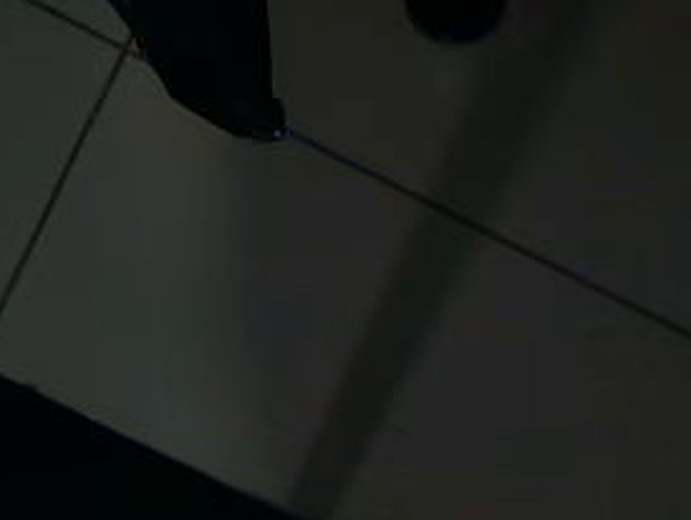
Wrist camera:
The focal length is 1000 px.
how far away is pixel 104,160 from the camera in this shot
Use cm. about 66.8cm
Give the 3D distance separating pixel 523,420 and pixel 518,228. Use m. about 0.132m
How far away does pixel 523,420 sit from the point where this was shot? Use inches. about 26.9in
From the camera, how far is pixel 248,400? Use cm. about 68.7cm
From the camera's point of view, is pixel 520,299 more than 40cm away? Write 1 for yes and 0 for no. 1
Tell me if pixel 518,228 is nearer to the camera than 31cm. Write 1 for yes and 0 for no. 0
